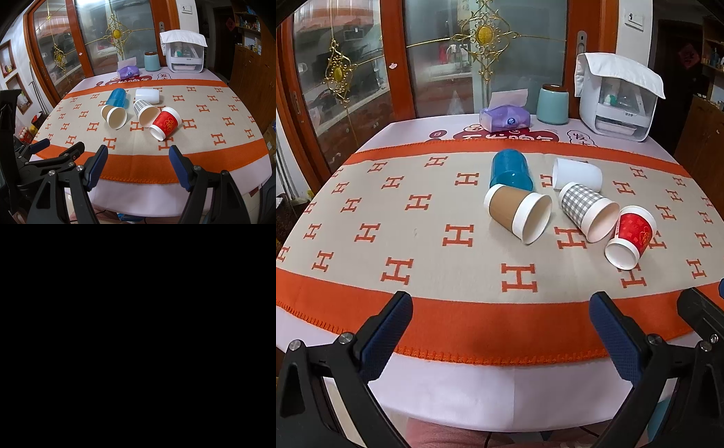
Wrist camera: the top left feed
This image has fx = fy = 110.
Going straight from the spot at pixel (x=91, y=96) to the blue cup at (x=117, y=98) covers 27.3cm.
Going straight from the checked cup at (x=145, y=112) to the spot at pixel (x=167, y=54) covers 51.5cm.
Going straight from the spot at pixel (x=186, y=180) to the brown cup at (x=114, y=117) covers 29.0cm.
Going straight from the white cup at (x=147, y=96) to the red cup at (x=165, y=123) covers 15.8cm.
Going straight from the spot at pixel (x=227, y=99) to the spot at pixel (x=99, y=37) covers 97.9cm.
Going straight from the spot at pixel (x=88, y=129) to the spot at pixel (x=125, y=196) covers 27.5cm.
